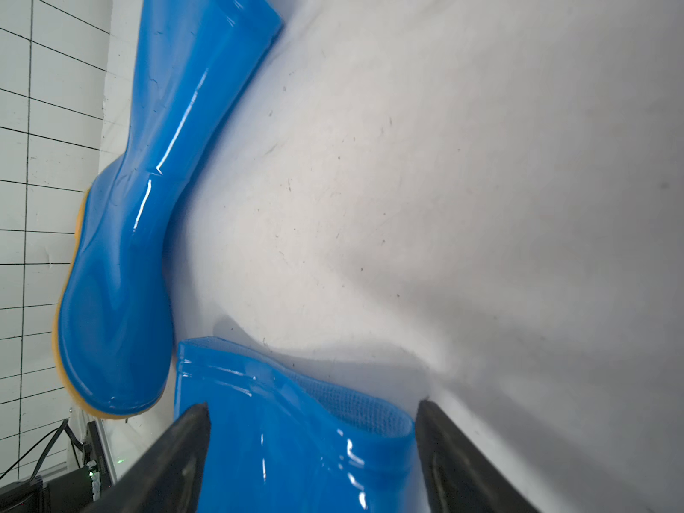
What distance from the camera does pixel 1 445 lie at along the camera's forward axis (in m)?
0.509

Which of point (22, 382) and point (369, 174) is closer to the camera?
point (369, 174)

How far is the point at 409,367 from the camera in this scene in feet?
0.383

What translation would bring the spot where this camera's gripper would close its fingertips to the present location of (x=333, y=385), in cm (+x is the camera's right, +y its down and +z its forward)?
(0.0, 0.5, 4.0)

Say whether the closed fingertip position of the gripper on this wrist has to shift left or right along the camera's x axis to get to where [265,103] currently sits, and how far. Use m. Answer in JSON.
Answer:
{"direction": "left", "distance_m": 0.042}

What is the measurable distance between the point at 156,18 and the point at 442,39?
20.5 centimetres

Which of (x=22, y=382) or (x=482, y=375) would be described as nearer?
(x=482, y=375)

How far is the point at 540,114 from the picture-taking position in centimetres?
9.3

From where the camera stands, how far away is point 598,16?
86 millimetres

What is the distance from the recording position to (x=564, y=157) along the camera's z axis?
0.294 feet

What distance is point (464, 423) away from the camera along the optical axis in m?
0.105

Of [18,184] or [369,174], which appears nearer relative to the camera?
[369,174]

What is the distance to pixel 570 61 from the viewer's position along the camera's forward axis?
89mm

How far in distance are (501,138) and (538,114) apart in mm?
10

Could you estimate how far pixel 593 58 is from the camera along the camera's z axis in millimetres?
87

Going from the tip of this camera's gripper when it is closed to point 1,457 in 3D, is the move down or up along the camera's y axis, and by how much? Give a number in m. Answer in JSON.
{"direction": "down", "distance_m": 0.332}

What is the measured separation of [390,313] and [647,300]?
7.1 centimetres

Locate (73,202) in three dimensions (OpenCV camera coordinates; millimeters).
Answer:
(-520, -97, 503)

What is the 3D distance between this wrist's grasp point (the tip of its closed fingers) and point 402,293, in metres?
0.052

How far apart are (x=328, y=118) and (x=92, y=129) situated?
0.613 metres

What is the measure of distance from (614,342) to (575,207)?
0.035 metres

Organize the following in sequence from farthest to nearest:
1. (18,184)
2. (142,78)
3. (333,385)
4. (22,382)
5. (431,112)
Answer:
(22,382) > (18,184) > (142,78) > (333,385) > (431,112)

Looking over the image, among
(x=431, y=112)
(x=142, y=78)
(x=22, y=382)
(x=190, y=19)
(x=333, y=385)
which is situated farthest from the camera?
(x=22, y=382)

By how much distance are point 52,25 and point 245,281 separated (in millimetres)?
616

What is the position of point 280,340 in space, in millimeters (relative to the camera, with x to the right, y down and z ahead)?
(-36, 44, 159)

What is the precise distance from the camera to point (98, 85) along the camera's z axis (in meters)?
0.490

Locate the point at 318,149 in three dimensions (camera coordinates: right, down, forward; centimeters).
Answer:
(-1.3, -5.0, 14.4)
